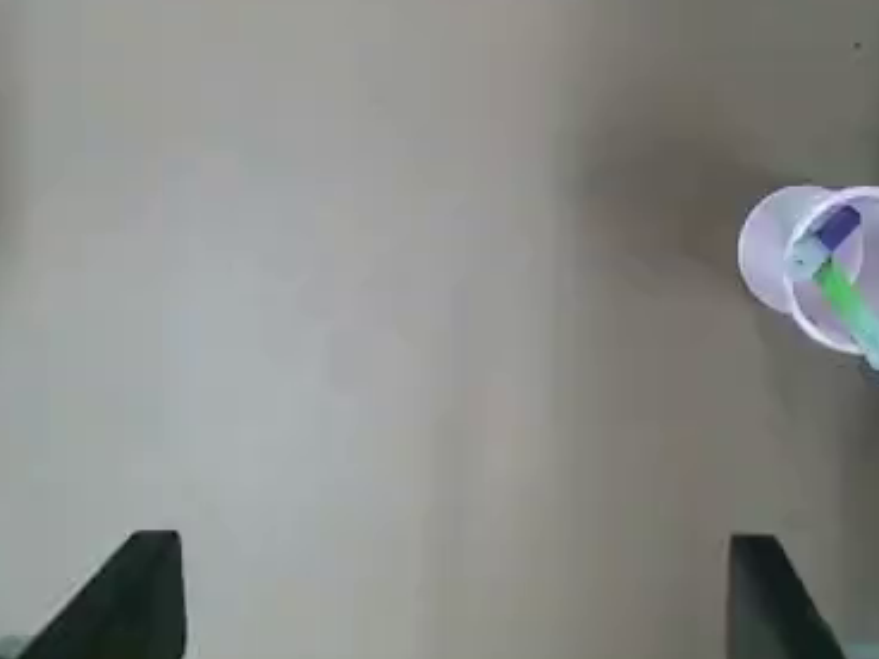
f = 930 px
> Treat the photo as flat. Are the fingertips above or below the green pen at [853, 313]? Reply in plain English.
The fingertips appear below the green pen at [853, 313] in the photo.
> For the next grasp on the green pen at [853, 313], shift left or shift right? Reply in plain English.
Should be right.
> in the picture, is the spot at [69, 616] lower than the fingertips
Yes.
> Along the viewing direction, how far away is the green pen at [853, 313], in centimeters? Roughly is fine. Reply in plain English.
Approximately 50 cm.
